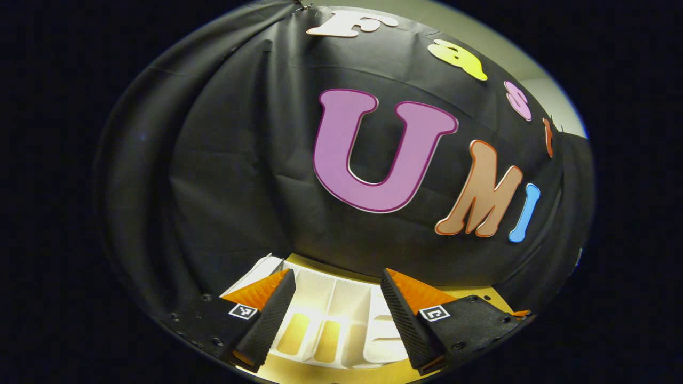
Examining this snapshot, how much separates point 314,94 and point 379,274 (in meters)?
0.653

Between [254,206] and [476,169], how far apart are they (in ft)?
2.127

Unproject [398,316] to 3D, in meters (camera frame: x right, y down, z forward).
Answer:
(0.036, 0.085, 0.076)

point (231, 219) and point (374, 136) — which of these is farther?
point (231, 219)

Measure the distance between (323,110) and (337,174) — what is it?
0.188 meters

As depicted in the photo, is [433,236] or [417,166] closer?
[417,166]

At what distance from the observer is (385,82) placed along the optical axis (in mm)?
326

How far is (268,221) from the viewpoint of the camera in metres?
0.514

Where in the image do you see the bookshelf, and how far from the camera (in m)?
(333, 320), 0.326 m

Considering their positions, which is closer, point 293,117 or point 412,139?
point 412,139

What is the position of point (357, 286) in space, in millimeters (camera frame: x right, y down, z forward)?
(35, 214, 308)

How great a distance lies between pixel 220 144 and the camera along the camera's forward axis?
369mm

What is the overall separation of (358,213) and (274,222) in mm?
274

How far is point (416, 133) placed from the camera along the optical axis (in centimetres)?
29.2

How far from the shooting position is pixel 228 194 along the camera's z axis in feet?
1.407

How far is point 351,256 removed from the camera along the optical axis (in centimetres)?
50.9

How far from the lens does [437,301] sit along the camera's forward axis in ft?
0.239

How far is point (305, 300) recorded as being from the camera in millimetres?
327
